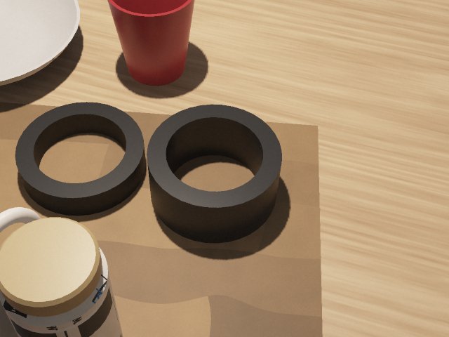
Q: Estimate the camera's range to the spot at (419, 215). (in inches)
A: About 20.9 in.
Q: Estimate the camera's range to the jar @ (57, 281). (in inches)
A: About 13.5 in.
Q: Estimate the camera's range to the spot at (46, 125). (in inches)
A: About 21.6 in.
Q: Estimate the camera's range to the spot at (112, 333). (in inches)
A: About 15.8 in.
Q: Estimate the camera's range to the spot at (429, 242). (in inches)
A: About 20.2 in.
